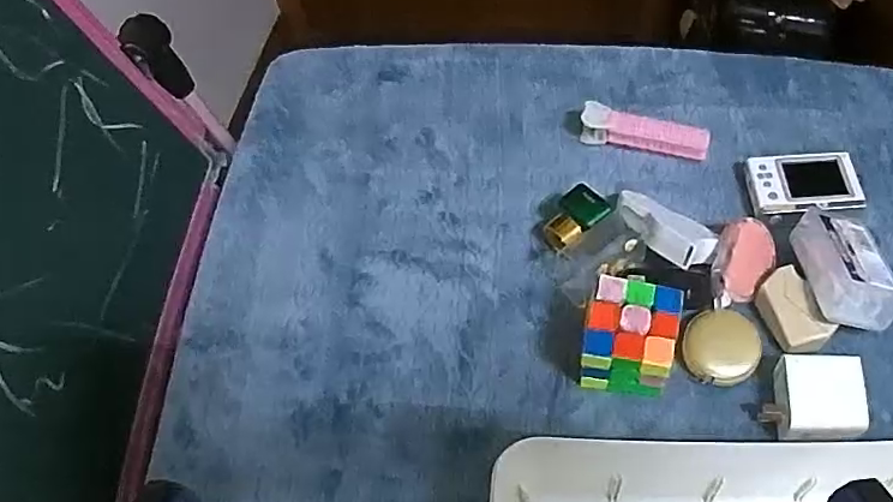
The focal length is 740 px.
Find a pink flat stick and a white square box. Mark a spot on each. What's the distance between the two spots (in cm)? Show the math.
Pink flat stick: at (649, 131), depth ≈ 56.0 cm
White square box: at (823, 395), depth ≈ 42.7 cm
Offset across the image ≈ 20.6 cm
Depth offset = 56.0 - 42.7 = 13.3 cm
Distance = sqrt(offset across the image^2 + depth offset^2) = sqrt(20.6^2 + 13.3^2) = 24.5 cm
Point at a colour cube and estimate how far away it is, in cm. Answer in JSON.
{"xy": [631, 335], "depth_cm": 42.9}
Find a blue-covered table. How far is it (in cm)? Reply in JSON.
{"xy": [361, 315], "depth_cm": 50.0}
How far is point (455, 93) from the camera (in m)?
0.62
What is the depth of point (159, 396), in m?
0.61
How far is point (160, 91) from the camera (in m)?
0.68
